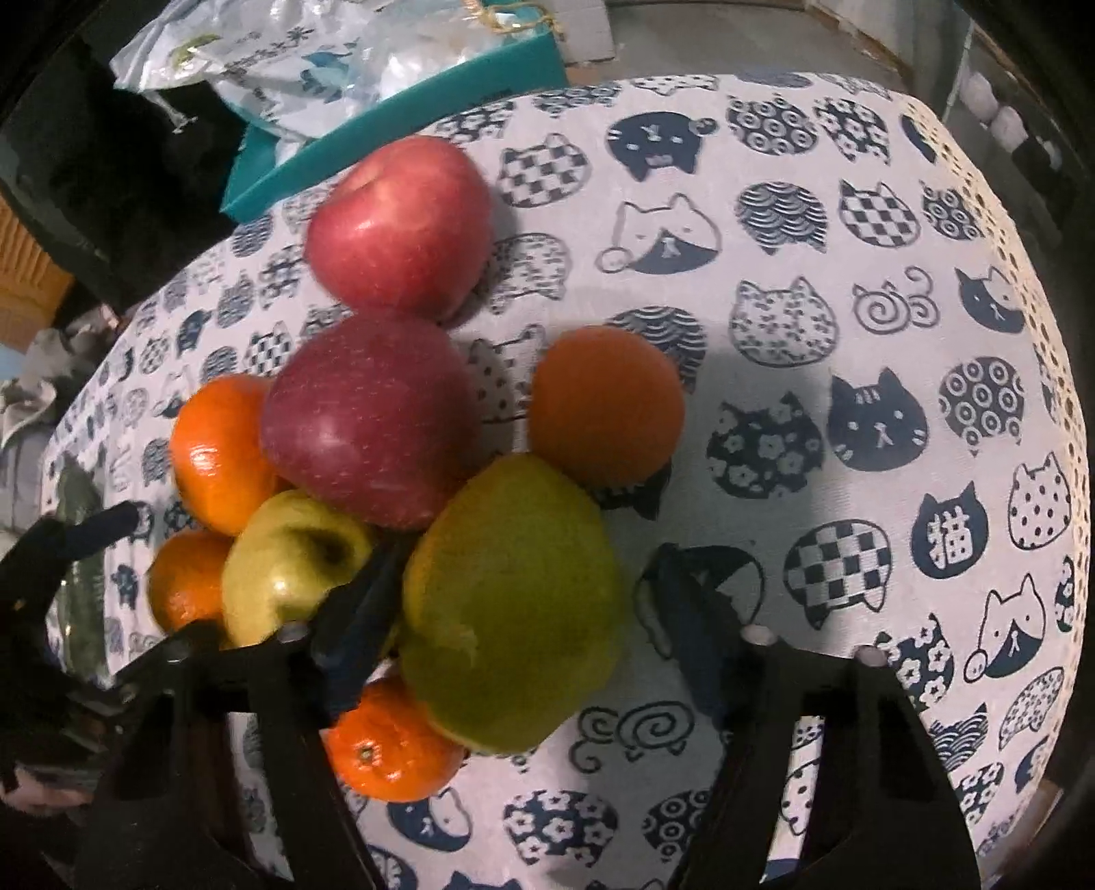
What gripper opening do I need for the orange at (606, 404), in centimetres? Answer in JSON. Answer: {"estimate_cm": 4.2}
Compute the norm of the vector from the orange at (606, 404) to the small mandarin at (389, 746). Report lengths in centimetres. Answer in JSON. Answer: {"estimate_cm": 11.7}
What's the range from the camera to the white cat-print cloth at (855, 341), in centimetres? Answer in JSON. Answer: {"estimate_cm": 11.4}
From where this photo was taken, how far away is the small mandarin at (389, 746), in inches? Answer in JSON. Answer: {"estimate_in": 3.8}
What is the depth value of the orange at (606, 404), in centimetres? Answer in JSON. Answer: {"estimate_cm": 10.2}
